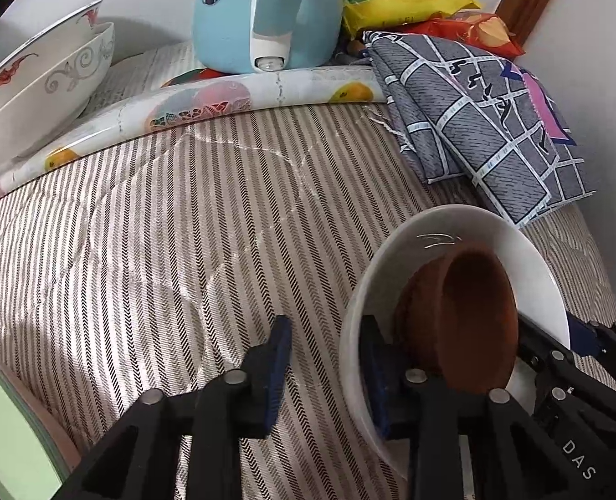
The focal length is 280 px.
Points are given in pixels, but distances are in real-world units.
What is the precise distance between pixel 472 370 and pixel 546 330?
56 millimetres

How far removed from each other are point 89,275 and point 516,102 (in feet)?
1.249

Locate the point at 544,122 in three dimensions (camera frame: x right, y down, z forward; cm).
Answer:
(24.7, -13.8, 19.3)

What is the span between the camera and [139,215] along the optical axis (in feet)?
0.499

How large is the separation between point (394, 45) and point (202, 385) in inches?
9.87

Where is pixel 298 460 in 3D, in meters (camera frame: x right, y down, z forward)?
(-0.006, 0.103, 0.109)

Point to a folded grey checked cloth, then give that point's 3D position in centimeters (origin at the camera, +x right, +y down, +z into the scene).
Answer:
(489, 119), at (11.8, -8.8, 14.2)

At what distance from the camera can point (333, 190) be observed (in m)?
0.177

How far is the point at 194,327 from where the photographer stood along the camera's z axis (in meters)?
0.131

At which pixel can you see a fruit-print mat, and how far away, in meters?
(192, 105), 0.168 meters

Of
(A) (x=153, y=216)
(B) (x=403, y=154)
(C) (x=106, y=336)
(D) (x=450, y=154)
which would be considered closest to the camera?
(C) (x=106, y=336)

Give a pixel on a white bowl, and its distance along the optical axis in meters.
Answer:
(530, 255), 0.109 meters

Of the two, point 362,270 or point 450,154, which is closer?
point 362,270

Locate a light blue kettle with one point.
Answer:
(265, 5)

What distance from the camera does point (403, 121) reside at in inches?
7.30

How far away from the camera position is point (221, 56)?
0.628 feet

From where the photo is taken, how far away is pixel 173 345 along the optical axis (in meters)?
0.125

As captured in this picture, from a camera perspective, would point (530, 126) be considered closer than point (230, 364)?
No

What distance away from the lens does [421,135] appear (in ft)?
0.578

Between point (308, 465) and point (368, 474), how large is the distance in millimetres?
32

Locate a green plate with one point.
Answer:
(6,446)

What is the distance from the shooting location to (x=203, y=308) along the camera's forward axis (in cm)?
13.6
